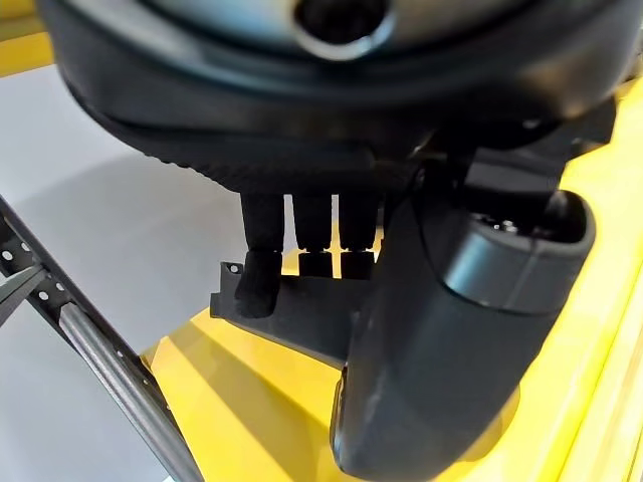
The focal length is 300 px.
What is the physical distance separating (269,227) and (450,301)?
0.088 metres

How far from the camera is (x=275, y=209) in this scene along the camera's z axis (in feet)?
0.407

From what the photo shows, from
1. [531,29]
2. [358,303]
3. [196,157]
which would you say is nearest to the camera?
[531,29]

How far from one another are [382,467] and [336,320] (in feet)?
0.144

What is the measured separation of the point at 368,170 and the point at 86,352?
53.8cm

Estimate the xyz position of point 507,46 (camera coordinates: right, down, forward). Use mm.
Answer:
(26, -32, 45)

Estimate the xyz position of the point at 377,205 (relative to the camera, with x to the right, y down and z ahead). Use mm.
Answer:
(17, -21, 123)

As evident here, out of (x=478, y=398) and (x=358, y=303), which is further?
(x=358, y=303)

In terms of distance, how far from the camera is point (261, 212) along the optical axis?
123 mm

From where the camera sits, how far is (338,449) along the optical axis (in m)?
0.094

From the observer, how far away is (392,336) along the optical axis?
7.1 cm

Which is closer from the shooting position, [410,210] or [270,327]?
[410,210]

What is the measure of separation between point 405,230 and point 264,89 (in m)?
0.041

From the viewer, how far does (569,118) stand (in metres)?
0.054

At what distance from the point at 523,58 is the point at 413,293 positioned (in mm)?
45

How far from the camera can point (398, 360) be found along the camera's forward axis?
0.070 meters

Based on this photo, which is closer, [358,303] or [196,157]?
[196,157]

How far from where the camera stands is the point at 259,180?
3.27 inches

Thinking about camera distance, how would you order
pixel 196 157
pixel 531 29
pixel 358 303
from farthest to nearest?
pixel 358 303, pixel 196 157, pixel 531 29

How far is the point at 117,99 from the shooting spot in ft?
0.180

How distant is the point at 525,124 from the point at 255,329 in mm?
113

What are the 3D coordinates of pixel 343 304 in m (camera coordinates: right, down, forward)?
(0.002, 0.016, 0.101)

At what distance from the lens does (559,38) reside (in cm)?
4.3
